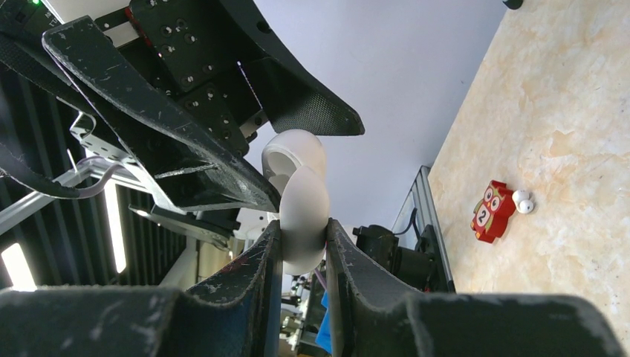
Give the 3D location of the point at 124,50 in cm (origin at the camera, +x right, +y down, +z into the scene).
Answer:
(-10.0, -6.8, 16.7)

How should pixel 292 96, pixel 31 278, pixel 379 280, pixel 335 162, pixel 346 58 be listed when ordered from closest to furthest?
pixel 379 280, pixel 292 96, pixel 346 58, pixel 335 162, pixel 31 278

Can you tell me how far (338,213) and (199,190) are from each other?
74.0cm

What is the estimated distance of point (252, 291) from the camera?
0.234ft

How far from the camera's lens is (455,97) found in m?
0.687

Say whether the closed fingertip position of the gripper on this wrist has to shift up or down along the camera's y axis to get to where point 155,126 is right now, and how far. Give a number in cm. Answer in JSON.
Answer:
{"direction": "up", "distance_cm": 4.4}

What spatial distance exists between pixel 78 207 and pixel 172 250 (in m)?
2.149

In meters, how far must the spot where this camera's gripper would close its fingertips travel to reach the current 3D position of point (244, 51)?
0.107

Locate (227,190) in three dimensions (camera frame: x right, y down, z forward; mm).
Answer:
(-42, 5, 155)

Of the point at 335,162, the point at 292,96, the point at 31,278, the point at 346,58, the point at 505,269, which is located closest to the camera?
the point at 292,96

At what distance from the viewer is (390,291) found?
0.071 meters

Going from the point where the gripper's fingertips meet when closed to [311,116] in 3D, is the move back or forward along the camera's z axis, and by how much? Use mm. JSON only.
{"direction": "forward", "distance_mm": 32}

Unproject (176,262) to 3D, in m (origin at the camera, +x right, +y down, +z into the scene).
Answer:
(-2.033, 1.193, 4.687)

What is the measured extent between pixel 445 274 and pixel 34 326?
547 mm

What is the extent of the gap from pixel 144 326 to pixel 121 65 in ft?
0.486

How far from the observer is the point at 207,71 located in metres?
0.187

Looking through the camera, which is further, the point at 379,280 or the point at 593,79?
the point at 593,79

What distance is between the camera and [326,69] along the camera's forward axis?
693 mm

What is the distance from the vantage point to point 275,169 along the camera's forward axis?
0.140 metres

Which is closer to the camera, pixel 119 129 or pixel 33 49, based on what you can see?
pixel 119 129

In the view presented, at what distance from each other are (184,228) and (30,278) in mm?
2536

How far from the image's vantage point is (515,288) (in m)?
0.339

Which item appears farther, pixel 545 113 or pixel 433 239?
pixel 433 239

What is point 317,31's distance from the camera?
0.654m

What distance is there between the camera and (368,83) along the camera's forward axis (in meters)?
0.697

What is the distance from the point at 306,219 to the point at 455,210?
48.3 cm

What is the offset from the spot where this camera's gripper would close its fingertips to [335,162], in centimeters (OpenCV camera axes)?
(5.5, -6.6, 66.5)
